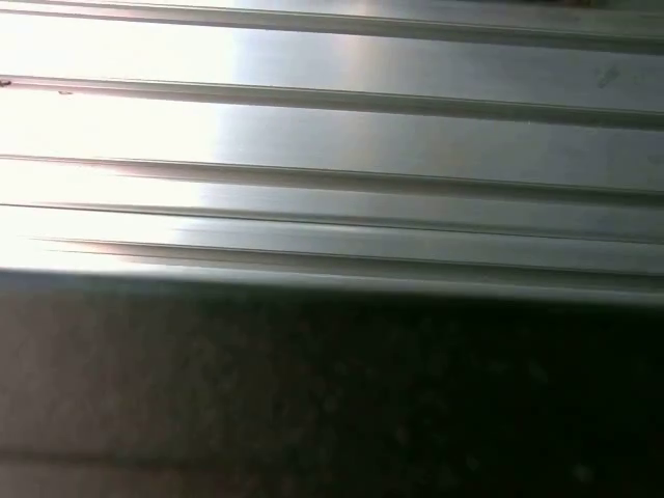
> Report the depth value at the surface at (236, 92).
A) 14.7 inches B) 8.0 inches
B
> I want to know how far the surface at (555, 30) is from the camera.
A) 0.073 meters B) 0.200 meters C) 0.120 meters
B
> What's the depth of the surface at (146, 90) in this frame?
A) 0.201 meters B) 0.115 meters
A
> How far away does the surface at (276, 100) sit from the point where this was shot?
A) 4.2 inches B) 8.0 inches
B
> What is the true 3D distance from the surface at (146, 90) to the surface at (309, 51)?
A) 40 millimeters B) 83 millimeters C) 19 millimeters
B
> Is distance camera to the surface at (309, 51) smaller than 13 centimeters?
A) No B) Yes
A
